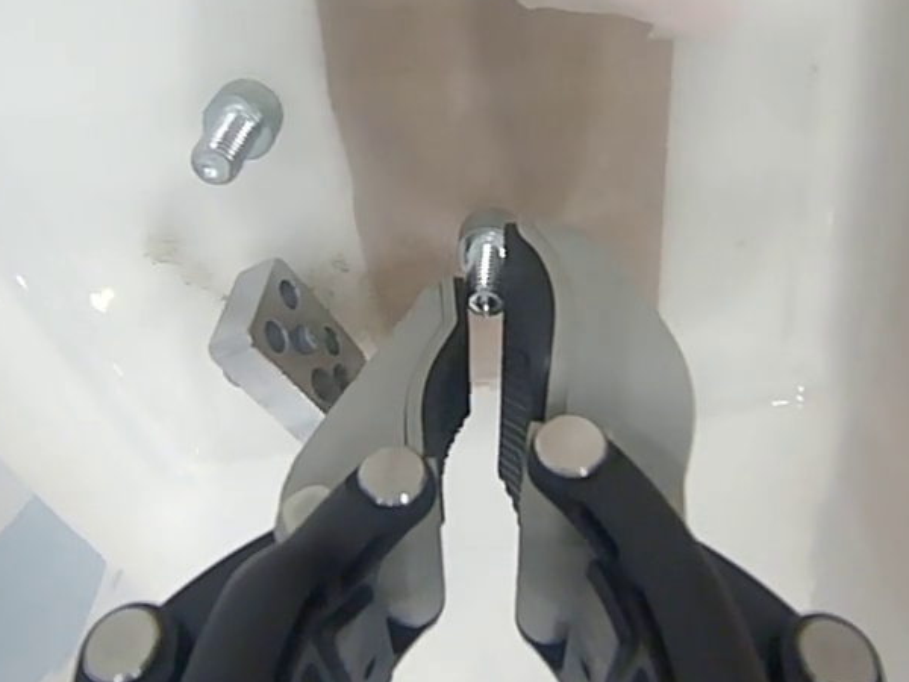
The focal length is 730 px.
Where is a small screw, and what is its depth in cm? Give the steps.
Location: (241, 123)
Opposite edges: (194, 169), (271, 92)
Apparent size = √((271 - 194)² + (169 - 92)²) = 109 px
Physical size ≈ 2.0 cm
Depth = focal length × physical size / apparent size = 730 × 2.0 / 109 = 13.4 cm
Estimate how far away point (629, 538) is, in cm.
7.9
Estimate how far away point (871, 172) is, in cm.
14.2
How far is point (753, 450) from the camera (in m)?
0.193
